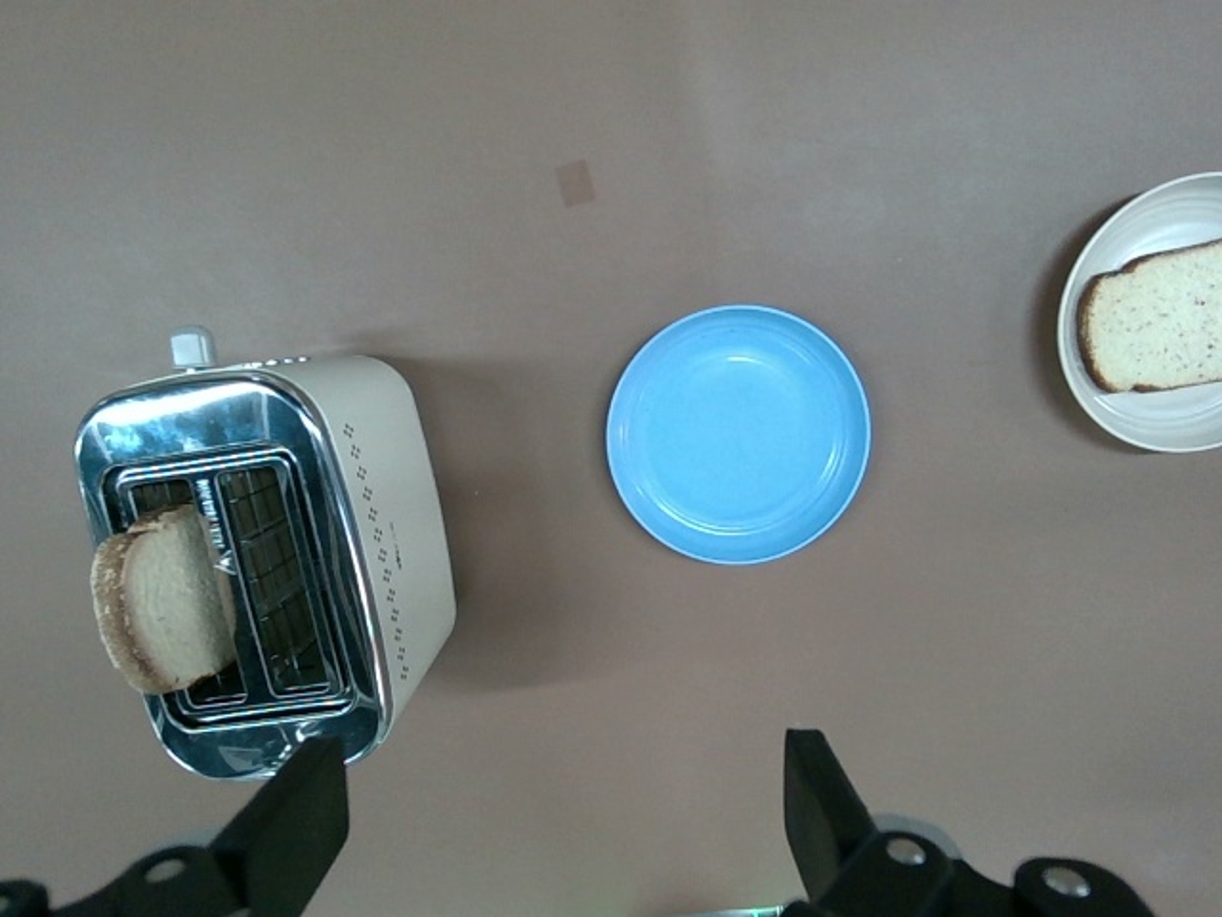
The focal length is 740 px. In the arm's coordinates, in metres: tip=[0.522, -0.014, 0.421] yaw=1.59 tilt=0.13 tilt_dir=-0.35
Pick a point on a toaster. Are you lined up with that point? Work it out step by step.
Toaster: pixel (392, 516)
Spot straight below the gripper: (630, 432)
Gap right in the picture ≈ -0.153 m
Gap up in the picture ≈ -0.036 m
Picture right, in the arm's axes = (cos(yaw), sin(yaw)) = (cos(1.59), sin(1.59)) = (-0.019, 1.000)
Picture up, in the arm's axes = (-sin(yaw), cos(yaw)) = (-1.000, -0.019)
Move = gap right × picture right + gap up × picture up = -0.153 × (-0.019, 1.000) + (-0.036) × (-1.000, -0.019) = (0.039, -0.152) m
Target = tip + move = (0.522, -0.014) + (0.039, -0.152) = (0.561, -0.166) m
Length of the move = √(0.039² + (-0.152)²) = 0.157 m
Lined up (within 0.02 m)? 0.157 ≥ 0.02, so no
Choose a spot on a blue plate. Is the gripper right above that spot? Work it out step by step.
Blue plate: pixel (739, 434)
Spot straight below the gripper: (630, 432)
Gap right in the picture ≈ 0.085 m
Gap up in the picture ≈ -0.004 m
Picture right, in the arm's axes = (cos(yaw), sin(yaw)) = (cos(1.59), sin(1.59)) = (-0.019, 1.000)
Picture up, in the arm's axes = (-sin(yaw), cos(yaw)) = (-1.000, -0.019)
Move = gap right × picture right + gap up × picture up = 0.085 × (-0.019, 1.000) + (-0.004) × (-1.000, -0.019) = (0.002, 0.085) m
Target = tip + move = (0.522, -0.014) + (0.002, 0.085) = (0.524, 0.071) m
Length of the move = √(0.002² + 0.085²) = 0.085 m
Lined up (within 0.02 m)? 0.085 ≥ 0.02, so no
